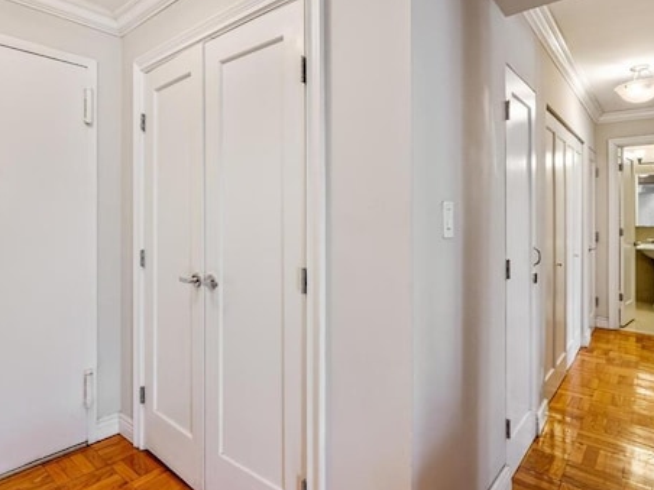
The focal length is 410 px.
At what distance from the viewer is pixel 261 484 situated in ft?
5.19

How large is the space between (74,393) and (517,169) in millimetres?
2503

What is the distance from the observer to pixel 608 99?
380cm

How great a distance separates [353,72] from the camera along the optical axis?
1.23m

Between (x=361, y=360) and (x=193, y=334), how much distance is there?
0.89 m

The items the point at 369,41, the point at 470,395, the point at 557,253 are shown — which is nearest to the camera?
the point at 369,41

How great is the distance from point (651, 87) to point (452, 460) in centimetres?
306

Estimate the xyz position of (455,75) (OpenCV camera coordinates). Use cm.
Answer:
(43, -57, 136)

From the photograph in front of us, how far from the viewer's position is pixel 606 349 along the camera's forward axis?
154 inches

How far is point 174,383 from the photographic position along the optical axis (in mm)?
1972

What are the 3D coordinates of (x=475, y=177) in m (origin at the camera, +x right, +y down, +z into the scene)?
(0.55, -0.26, 1.54)

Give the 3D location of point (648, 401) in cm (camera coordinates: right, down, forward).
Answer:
(213, 103, 283)

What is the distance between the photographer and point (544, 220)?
8.25ft

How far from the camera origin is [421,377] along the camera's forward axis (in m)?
1.22

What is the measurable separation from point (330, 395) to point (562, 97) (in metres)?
2.74

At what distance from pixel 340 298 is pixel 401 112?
59 cm

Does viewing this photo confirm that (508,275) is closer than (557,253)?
Yes

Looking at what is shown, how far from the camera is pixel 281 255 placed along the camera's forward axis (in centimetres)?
146

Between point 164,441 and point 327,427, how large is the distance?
111 cm

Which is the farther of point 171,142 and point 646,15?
point 646,15

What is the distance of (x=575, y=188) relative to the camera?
11.4 feet

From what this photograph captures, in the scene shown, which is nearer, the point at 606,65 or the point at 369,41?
the point at 369,41

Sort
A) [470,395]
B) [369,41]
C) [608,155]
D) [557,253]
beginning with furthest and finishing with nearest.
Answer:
[608,155] → [557,253] → [470,395] → [369,41]
